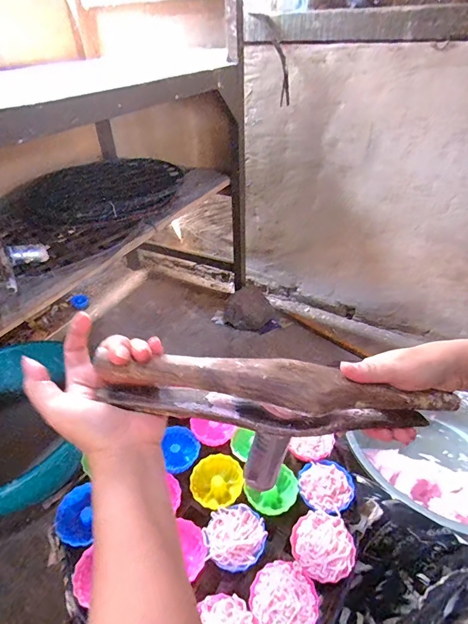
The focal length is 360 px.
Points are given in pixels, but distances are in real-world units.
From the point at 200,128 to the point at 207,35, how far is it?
0.778 feet

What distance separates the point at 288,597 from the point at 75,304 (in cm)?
127.2

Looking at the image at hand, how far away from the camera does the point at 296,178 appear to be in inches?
44.35

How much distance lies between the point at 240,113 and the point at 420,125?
469mm

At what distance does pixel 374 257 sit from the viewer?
45.23 inches

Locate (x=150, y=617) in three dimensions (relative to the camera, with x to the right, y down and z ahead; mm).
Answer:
(-49, 178, 210)

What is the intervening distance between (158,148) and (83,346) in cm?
116.4

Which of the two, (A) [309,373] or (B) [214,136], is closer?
(A) [309,373]

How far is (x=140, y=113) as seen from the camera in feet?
3.953

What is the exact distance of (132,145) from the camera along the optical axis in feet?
4.332

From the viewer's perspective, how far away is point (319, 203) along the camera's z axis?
115.3cm

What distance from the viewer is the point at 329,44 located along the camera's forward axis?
859mm

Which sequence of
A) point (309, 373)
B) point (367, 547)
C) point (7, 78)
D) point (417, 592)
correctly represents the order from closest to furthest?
point (309, 373) → point (417, 592) → point (367, 547) → point (7, 78)

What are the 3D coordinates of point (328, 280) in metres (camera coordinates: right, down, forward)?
(0.330, -0.110, 1.259)

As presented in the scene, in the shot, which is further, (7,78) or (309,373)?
(7,78)

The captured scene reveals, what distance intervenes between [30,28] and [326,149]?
1.081 metres

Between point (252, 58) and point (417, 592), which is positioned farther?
point (252, 58)

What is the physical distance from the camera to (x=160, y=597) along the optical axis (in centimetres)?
22.2

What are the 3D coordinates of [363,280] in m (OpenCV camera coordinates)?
(0.429, -0.104, 1.197)

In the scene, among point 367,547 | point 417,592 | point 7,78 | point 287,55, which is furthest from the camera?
point 7,78

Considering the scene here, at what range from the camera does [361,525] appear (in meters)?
0.397

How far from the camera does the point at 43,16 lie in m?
1.184

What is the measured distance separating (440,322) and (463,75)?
662mm
